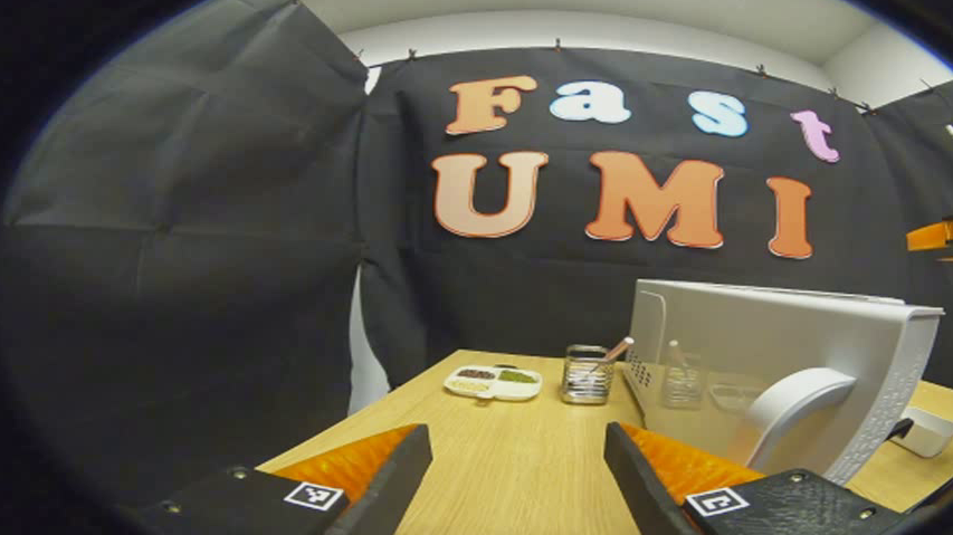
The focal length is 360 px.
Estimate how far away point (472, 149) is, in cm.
94.5
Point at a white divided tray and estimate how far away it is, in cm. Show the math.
Location: (480, 381)
Endpoints: (446, 380), (541, 386)
Span in pixels = √((541 − 446)² + (386 − 380)²) = 95 px
Real span ≈ 17.2 cm
Depth = focal length × real span ÷ span in pixels = 360 × 17.2 ÷ 95 = 65.2 cm
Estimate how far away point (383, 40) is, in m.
1.102
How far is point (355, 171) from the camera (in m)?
1.035
